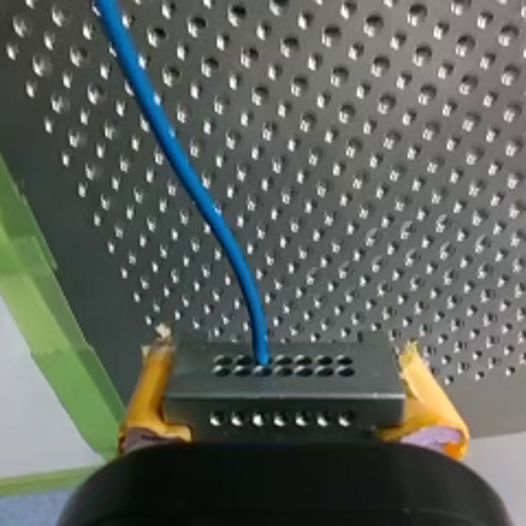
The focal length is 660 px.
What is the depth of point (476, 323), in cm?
42.2
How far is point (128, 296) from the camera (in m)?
0.41
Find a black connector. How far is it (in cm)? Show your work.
Position in the image: (286, 380)
Edge pixels: (167, 386), (402, 386)
Size in pixels = 402 - 167 = 235 px
Actual size ≈ 4.0 cm
Depth = focal length × actual size / size in pixels = 660 × 4.0 / 235 = 11.2 cm
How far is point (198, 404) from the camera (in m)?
0.11
